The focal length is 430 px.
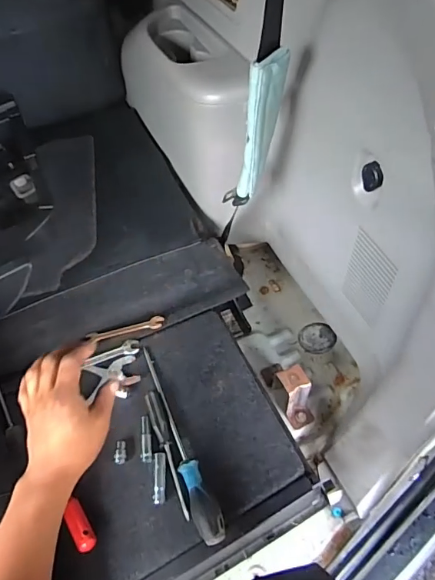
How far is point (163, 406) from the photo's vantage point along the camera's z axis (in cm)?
65.3

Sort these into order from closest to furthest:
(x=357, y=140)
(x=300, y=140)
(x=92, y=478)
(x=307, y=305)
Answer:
(x=357, y=140)
(x=92, y=478)
(x=300, y=140)
(x=307, y=305)

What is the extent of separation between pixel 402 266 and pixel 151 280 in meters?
0.435

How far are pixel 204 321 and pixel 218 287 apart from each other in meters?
0.082

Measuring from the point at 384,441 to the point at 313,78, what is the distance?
528 millimetres

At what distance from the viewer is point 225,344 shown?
0.725m

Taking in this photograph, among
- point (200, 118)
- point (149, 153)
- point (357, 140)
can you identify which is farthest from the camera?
point (149, 153)

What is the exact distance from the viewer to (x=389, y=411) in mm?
641

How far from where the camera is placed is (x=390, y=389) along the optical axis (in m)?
0.636

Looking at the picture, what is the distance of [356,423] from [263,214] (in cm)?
43.7

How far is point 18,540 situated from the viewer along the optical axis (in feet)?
1.285

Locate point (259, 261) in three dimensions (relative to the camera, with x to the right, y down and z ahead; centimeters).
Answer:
(9.4, -6.3, 97.7)

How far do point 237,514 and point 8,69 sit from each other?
0.949 metres

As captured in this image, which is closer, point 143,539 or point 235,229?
point 143,539

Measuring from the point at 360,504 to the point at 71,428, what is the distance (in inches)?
17.75

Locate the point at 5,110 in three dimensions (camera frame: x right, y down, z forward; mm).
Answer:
(-441, -374, 906)

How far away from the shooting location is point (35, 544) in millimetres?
395

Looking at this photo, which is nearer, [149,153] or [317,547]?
[317,547]

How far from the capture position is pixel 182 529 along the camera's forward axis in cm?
57.1

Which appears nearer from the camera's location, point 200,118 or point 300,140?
point 300,140

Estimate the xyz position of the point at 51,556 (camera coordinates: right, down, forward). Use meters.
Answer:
(-0.157, 0.251, 0.411)

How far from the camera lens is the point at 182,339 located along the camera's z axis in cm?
73.0

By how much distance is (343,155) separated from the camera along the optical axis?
57.4 centimetres
